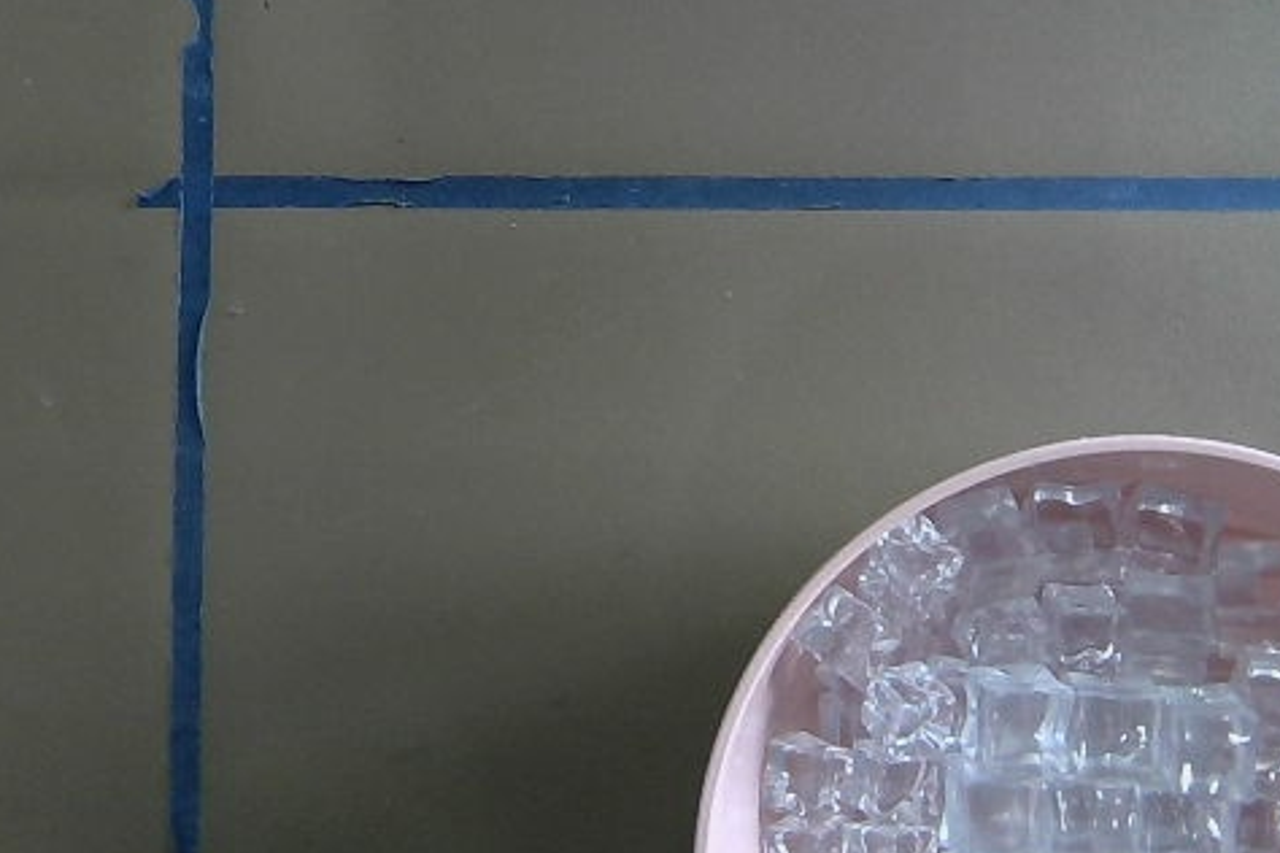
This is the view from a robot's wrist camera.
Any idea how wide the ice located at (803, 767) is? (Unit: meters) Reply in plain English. From the image, the width of the ice located at (803, 767) is estimated at 0.023 meters.
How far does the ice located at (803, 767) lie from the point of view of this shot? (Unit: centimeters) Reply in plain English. The ice located at (803, 767) sits 33.1 centimeters from the camera.
